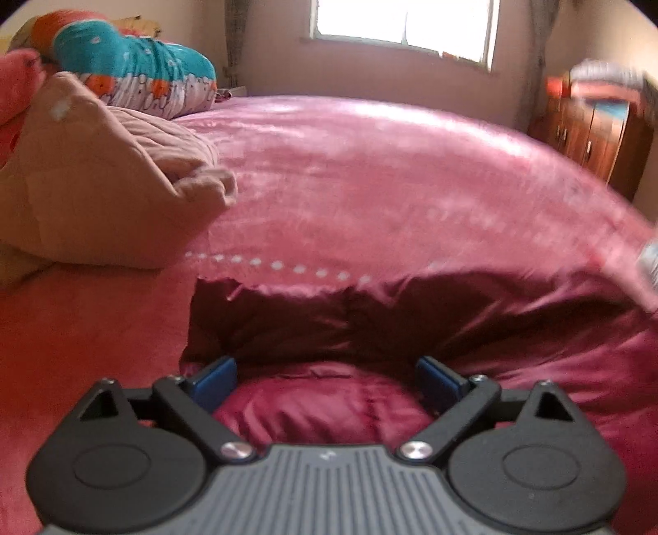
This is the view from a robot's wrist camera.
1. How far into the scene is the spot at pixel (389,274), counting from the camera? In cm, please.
23.3cm
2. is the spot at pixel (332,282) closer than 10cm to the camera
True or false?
False
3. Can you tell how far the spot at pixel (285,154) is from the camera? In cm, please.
43.2cm
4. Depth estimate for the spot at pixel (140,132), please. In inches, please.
10.0in
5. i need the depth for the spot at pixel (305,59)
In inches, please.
68.9in
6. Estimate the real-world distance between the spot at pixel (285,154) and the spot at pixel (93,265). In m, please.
0.314m
